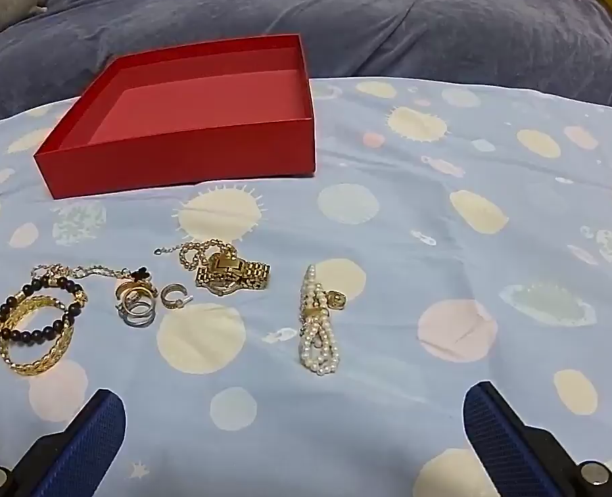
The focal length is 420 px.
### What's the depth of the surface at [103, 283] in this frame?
258 millimetres from the camera.

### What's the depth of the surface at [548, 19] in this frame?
840 millimetres from the camera.

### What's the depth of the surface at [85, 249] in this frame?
282 millimetres from the camera.

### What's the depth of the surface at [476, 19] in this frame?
813 millimetres from the camera.

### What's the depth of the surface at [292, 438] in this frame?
188 millimetres from the camera.

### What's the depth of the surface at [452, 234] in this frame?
287 millimetres from the camera.

